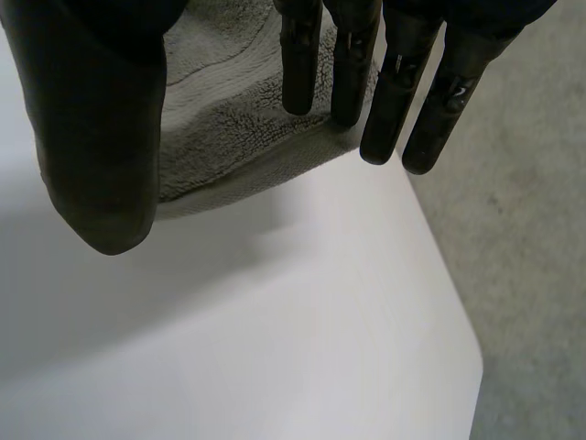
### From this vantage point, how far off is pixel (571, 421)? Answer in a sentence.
The camera's distance to pixel (571, 421) comes out to 21.2 inches.

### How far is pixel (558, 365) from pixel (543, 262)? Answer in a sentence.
Pixel (543, 262) lies at a distance from pixel (558, 365) of about 6.2 inches.

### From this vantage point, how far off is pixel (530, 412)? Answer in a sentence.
From the viewpoint of this photo, pixel (530, 412) is 22.3 inches away.

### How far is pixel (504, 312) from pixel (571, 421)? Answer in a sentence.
The real-world distance between pixel (504, 312) and pixel (571, 421) is approximately 7.0 inches.

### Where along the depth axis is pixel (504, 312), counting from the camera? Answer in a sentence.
From the lens, pixel (504, 312) is about 22.5 inches away.

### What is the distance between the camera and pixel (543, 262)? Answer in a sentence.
The camera sees pixel (543, 262) at a depth of 21.2 inches.

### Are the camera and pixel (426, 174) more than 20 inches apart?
Yes.

